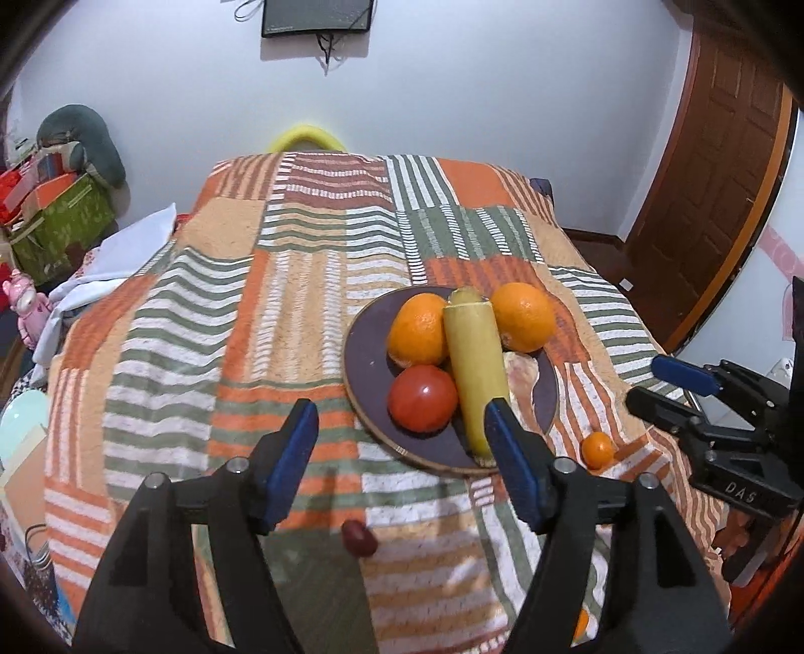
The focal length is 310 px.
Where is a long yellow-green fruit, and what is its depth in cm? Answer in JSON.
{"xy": [473, 339], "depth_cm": 19.5}
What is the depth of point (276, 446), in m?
0.082
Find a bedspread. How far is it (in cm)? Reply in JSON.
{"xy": [199, 355], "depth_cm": 23.1}
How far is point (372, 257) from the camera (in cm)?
36.4
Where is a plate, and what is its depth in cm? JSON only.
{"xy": [370, 373], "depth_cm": 24.5}
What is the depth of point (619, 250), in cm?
180.4
